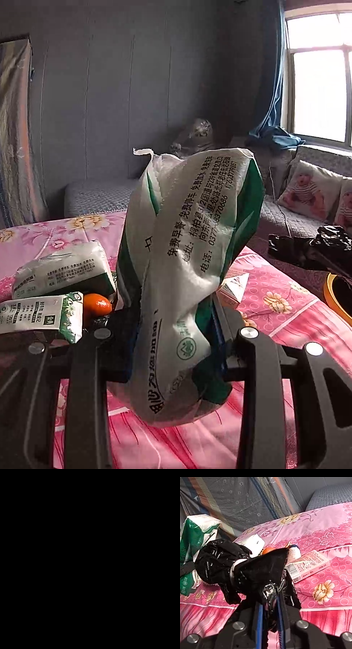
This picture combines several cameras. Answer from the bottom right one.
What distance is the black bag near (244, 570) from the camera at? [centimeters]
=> 11.8
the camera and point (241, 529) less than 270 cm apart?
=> Yes.
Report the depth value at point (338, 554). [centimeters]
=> 31.6
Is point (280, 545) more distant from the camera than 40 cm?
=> Yes.
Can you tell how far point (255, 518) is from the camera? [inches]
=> 68.9
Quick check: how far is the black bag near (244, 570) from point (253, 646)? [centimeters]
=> 6.4
